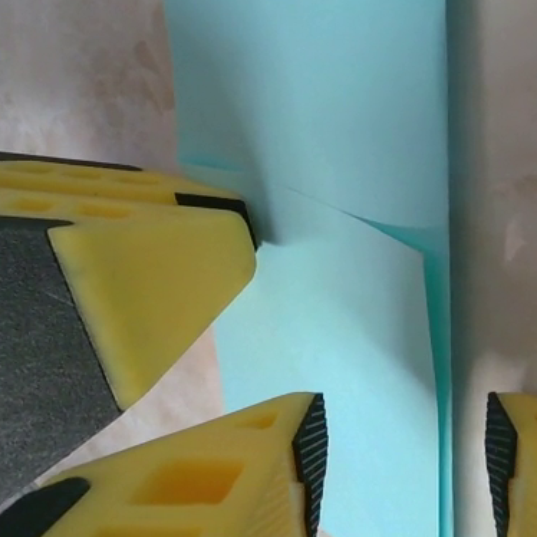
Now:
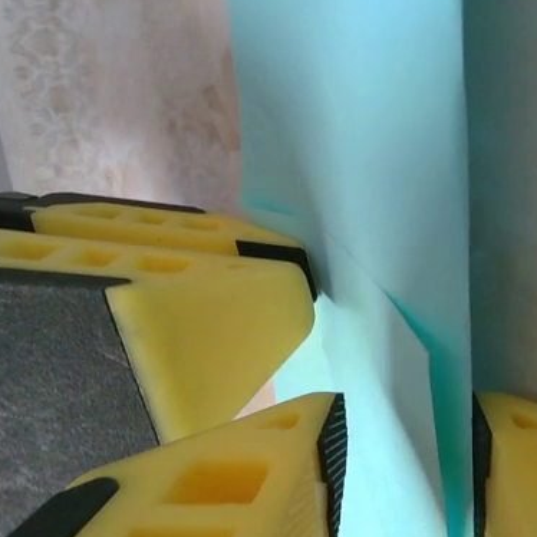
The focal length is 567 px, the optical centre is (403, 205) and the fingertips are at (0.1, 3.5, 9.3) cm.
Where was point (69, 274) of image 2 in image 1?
[9, 217]
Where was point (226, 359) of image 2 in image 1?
[168, 301]
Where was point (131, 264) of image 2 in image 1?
[72, 210]
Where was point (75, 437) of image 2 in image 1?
[20, 377]
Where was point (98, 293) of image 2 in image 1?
[40, 234]
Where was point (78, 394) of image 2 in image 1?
[21, 334]
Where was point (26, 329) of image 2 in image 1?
out of view
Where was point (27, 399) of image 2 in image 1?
out of view
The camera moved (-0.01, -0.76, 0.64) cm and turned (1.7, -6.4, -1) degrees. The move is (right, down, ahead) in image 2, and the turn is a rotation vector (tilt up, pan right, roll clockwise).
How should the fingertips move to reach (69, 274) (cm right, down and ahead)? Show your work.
Match in image 1: (9, 217)
Lens distortion: small
With the camera's turn undone = (9, 217) rotated by (-1.7, 6.4, 1) degrees = (96, 227)
Parallax in y = 227 - 274 = -47 px
Pixels from centre = 227 - 205 = 22 px
Depth = (focal length * move down - pixels from centre * move ahead) / parallax = (567 * (-0.76) - 22 * 0.64) / (-47) = (-430.92 - 14.08) / (-47) = -445 / (-47) = 9.5 cm
Right of the camera = (x - centre x) * depth / focal length = (69 - 403) * 9.5 / 567 = -5.6 cm
Down from the camera = (y - centre y) * depth / focal length = (274 - 205) * 9.5 / 567 = 1.2 cm
Offset = (right, down, depth) - fingertips = (-5.6, 1.2, 9.5) - (0.1, 3.5, 9.3) = (-5.7, -2.3, 0.2) cm
If I closed now, would that point be between the fingertips? no
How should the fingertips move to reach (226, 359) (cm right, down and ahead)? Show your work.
Match in image 1: (168, 301)
Lens distortion: small
With the camera's turn undone = (168, 301) rotated by (-1.7, 6.4, 1) degrees = (237, 311)
Parallax in y = 311 - 359 = -48 px
Pixels from centre = 311 - 205 = 106 px
Depth = (focal length * move down - pixels from centre * move ahead) / parallax = (567 * (-0.76) - 106 * 0.64) / (-48) = (-430.92 - 67.84) / (-48) = -498.76 / (-48) = 10.4 cm
Right of the camera = (x - centre x) * depth / focal length = (226 - 403) * 10.4 / 567 = -3.2 cm
Down from the camera = (y - centre y) * depth / focal length = (359 - 205) * 10.4 / 567 = 2.8 cm
Offset = (right, down, depth) - fingertips = (-3.2, 2.8, 10.4) - (0.1, 3.5, 9.3) = (-3.3, -0.7, 1.1) cm
If I closed now, would that point be between the fingertips? maybe
